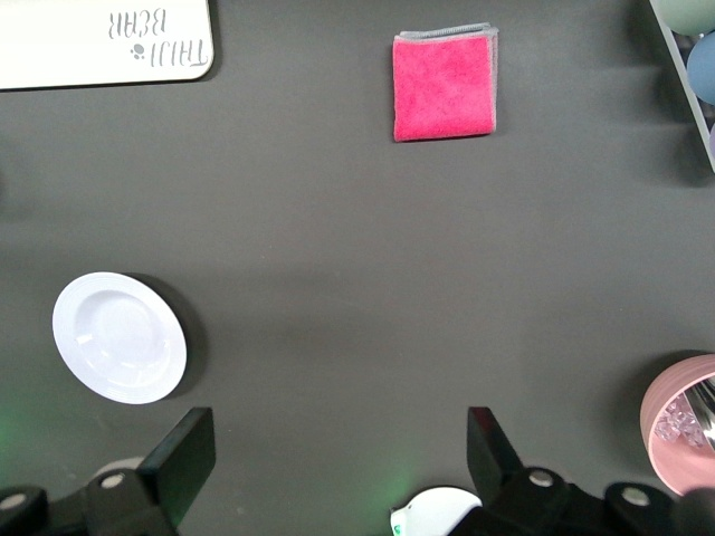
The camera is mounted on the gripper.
Length of the straight line joining the plate near x=118, y=336 and the spot at x=473, y=246?
560 mm
does the spot at x=491, y=86 exceed 200 mm in distance from the camera
yes
Range to the spot at x=129, y=212?
629 mm
Please tell me the depth of the plate near x=118, y=336 as seen from the camera.
681 mm
What depth would a depth sensor at the camera report for the spot at x=473, y=246?
566 mm
Any idea how far the spot at x=129, y=212 is from the spot at x=455, y=106?
479 mm
Camera-to-spot at x=639, y=84 range?
487 mm
How far is the spot at x=107, y=41 from where the picture was taken?
560 mm
